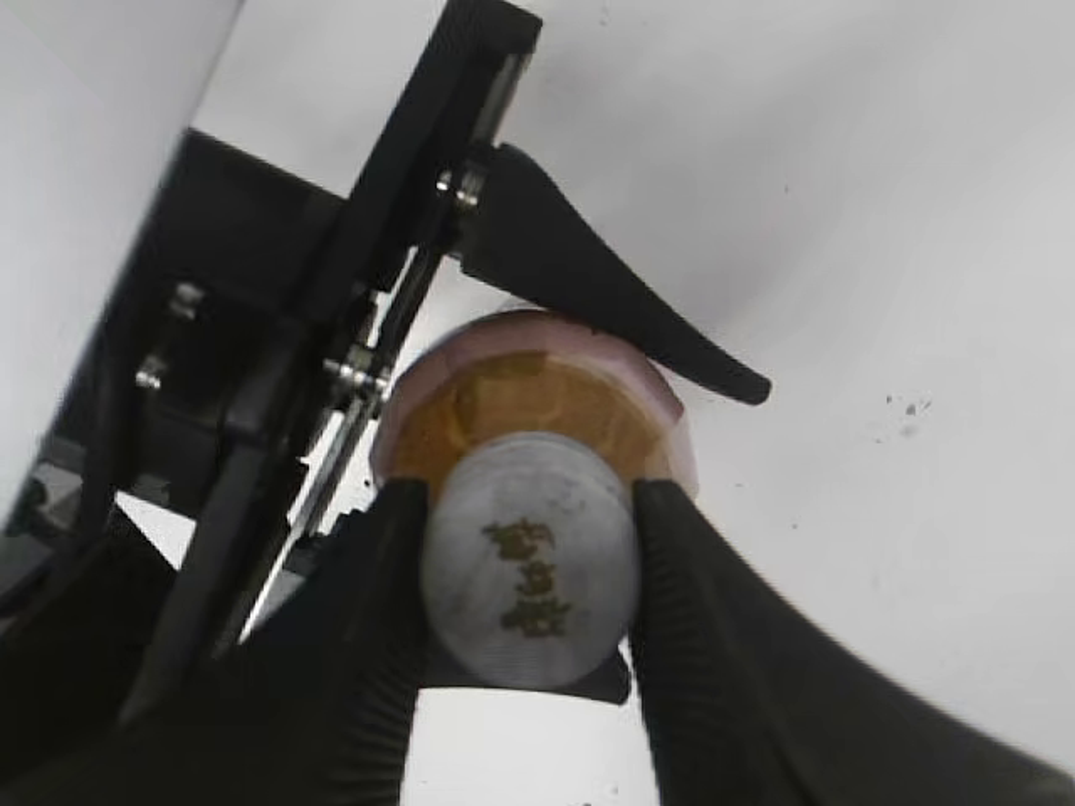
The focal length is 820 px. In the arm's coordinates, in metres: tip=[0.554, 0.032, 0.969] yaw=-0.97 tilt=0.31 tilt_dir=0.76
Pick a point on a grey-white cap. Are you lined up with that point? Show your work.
Grey-white cap: pixel (533, 580)
Where the gripper would land: (533, 545)
Gap right in the image ≈ 0.000 m
Gap up in the image ≈ 0.004 m
Image right, in the arm's axes = (cos(yaw), sin(yaw)) = (cos(-0.97), sin(-0.97)) = (0.565, -0.825)
Image up, in the arm's axes = (-sin(yaw), cos(yaw)) = (0.825, 0.565)
Move = gap right * image right + gap up * image up = 0.000 * (0.565, -0.825) + 0.004 * (0.825, 0.565) = (0.003, 0.002) m
New position = tip + move = (0.554, 0.032) + (0.003, 0.002) = (0.557, 0.034) m
Distance to move = sqrt(0.003^2 + 0.002^2) = 0.004 m
Lined up (within 0.02 m)? 0.004 < 0.02, so yes
